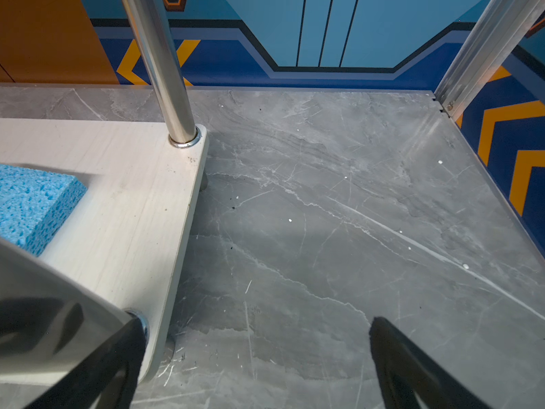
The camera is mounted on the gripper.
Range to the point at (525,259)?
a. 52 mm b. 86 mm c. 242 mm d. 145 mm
c. 242 mm

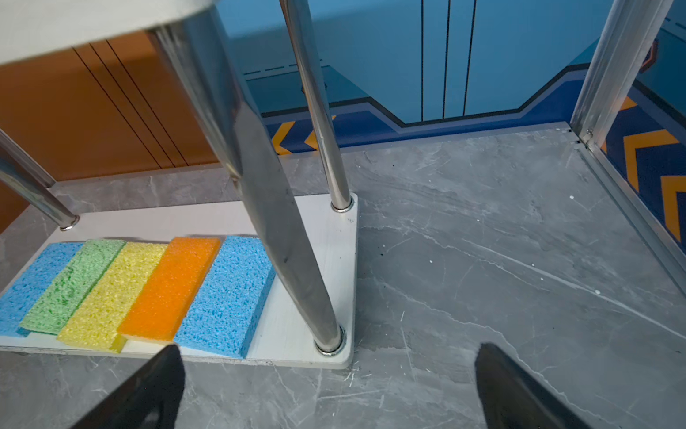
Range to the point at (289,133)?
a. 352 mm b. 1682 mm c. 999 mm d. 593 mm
d. 593 mm

